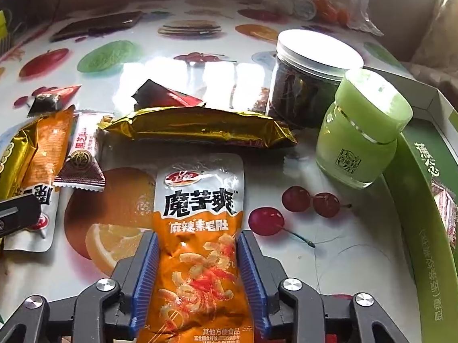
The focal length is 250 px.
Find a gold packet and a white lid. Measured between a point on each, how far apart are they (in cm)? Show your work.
Gold packet: pixel (197, 128), depth ≈ 15.6 cm
White lid: pixel (320, 49), depth ≈ 14.8 cm
Difference across the image ≈ 10.9 cm
Depth difference = 15.6 - 14.8 = 0.8 cm
Straight-line distance = √(difference across the image² + depth difference²) = √(10.9² + 0.8²) = 10.9 cm
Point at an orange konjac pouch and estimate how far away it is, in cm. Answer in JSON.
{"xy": [200, 242], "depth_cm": 11.9}
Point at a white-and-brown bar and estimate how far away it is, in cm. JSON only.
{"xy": [84, 158], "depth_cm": 14.3}
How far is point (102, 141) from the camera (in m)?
0.164
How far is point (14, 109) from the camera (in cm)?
21.8
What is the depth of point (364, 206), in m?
0.136
